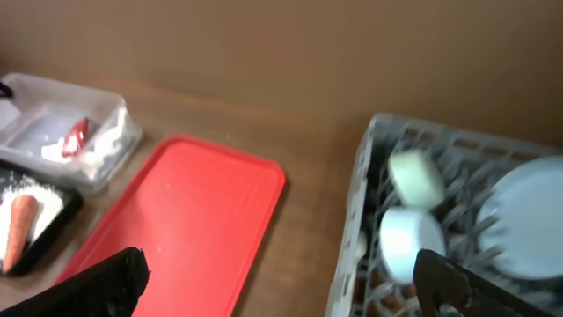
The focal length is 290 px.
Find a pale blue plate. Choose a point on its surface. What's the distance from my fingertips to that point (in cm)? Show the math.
Where the fingertips would meet: pixel (278, 262), depth ≈ 9.5 cm
Pale blue plate: pixel (528, 216), depth ≈ 45.9 cm
Ahead = object depth - fingertip depth = 45.9 - 9.5 = 36.4 cm
Right of the fingertips ≈ 40.6 cm
Down from the fingertips ≈ 6.0 cm
Straight-line distance = √(ahead² + right² + down²) = √(36.4² + 40.6² + 6.0²) = 54.9 cm
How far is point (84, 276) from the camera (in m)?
0.069
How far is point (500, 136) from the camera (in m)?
0.600
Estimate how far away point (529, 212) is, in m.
0.459
